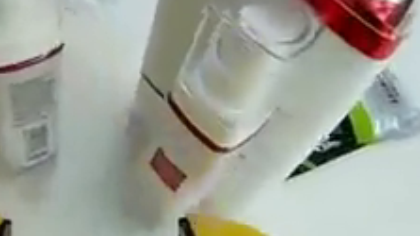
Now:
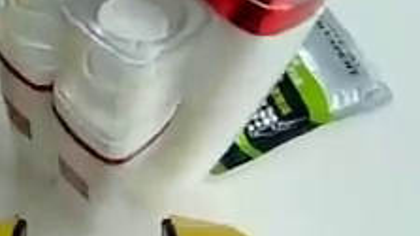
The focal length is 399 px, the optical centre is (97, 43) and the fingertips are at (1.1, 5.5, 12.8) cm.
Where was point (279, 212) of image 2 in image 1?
[320, 220]
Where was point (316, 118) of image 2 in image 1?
[362, 139]
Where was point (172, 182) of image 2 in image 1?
[247, 184]
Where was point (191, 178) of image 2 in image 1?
[272, 179]
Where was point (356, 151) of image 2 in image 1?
[393, 171]
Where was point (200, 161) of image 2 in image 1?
[282, 164]
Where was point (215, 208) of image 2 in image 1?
[243, 210]
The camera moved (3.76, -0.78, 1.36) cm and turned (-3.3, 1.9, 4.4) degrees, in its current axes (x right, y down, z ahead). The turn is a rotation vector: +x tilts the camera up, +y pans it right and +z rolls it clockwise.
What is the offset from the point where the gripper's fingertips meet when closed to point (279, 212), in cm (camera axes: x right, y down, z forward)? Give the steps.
Match in image 1: (320, 220)
Lens distortion: too large to triangulate
Depth ≈ 17.0 cm
Right of the camera ≈ 9.0 cm
Down from the camera ≈ 8.3 cm
Offset = (right, down, depth) − fingertips = (9.0, 8.3, 17.0) − (1.1, 5.5, 12.8) = (7.9, 2.8, 4.2) cm
Is that point where the fingertips would close? no
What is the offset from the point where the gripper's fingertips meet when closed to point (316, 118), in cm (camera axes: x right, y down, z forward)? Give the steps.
Match in image 1: (362, 139)
Lens distortion: too large to triangulate
Depth ≈ 20.6 cm
Right of the camera ≈ 12.9 cm
Down from the camera ≈ 4.3 cm
Offset = (right, down, depth) − fingertips = (12.9, 4.3, 20.6) − (1.1, 5.5, 12.8) = (11.8, -1.2, 7.8) cm
Is that point where the fingertips would close? no
